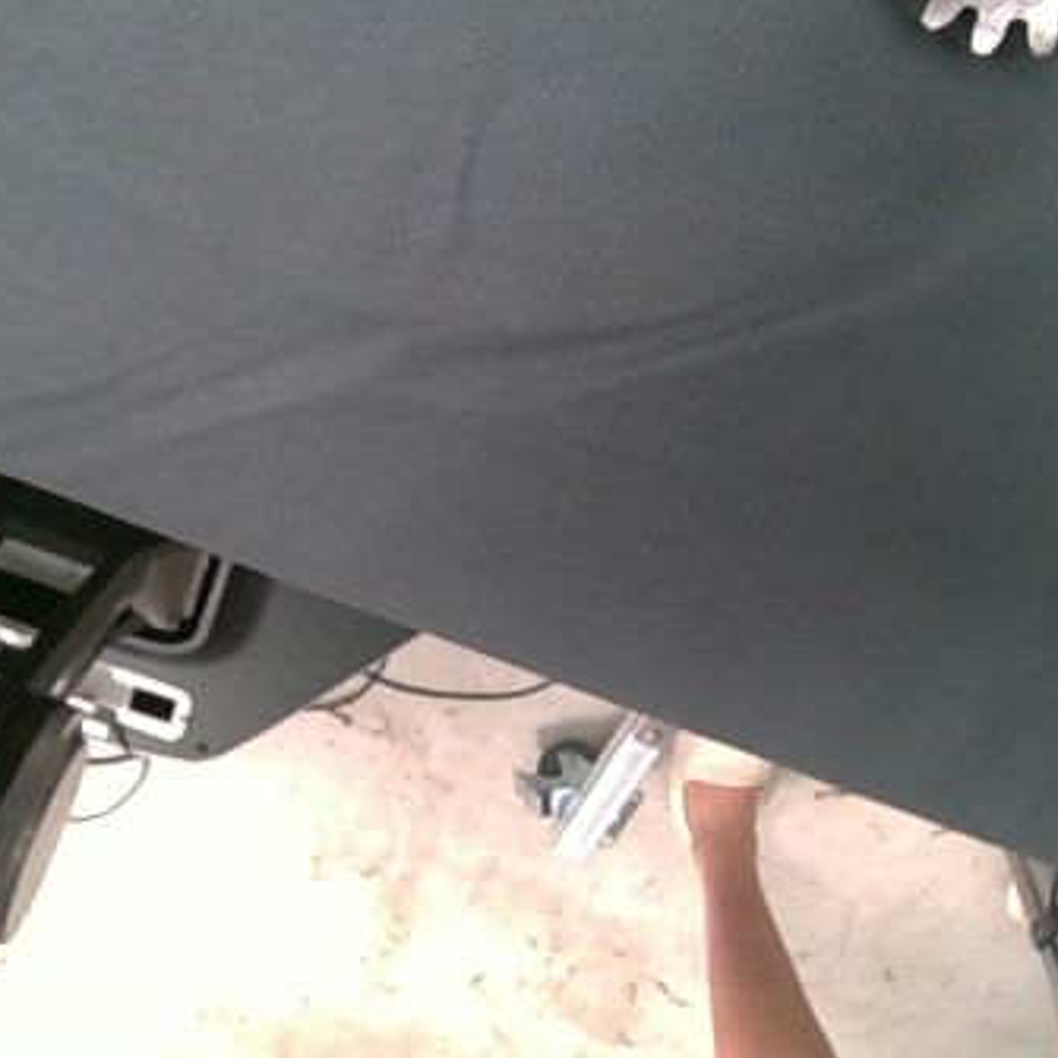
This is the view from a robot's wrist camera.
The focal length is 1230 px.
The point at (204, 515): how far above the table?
about 0.0 cm
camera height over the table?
about 20.9 cm
